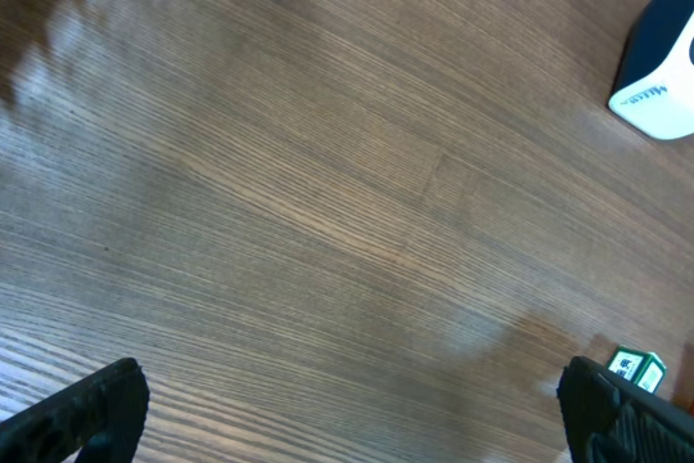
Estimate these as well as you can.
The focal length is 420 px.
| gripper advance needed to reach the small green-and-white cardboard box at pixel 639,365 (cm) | 19.4 |
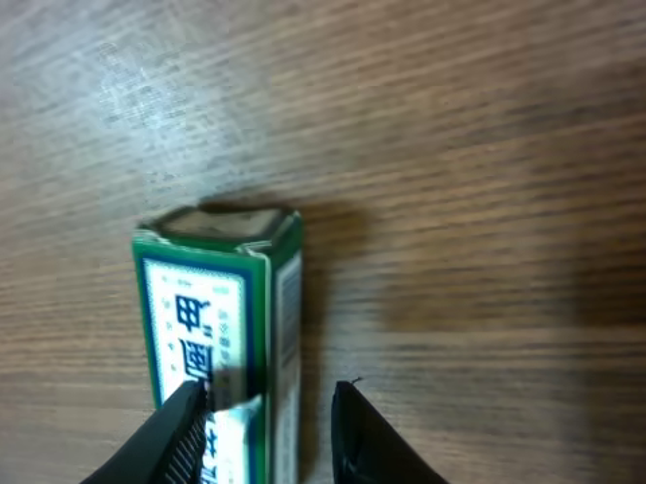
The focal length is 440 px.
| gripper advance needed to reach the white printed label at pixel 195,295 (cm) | 0.6 |
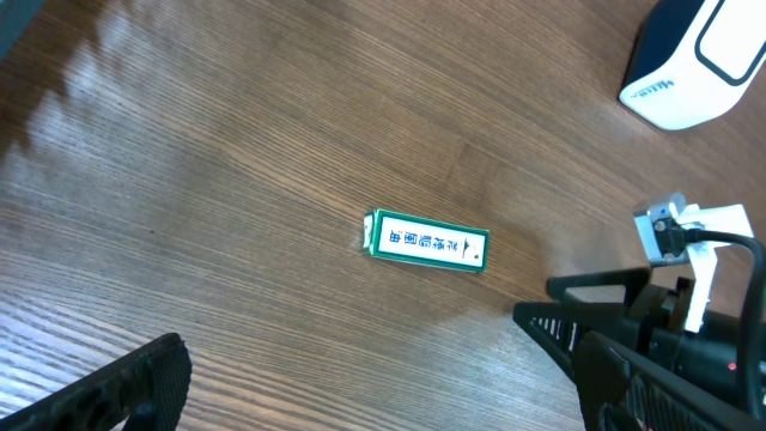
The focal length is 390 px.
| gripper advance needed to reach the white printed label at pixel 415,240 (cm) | 17.0 |
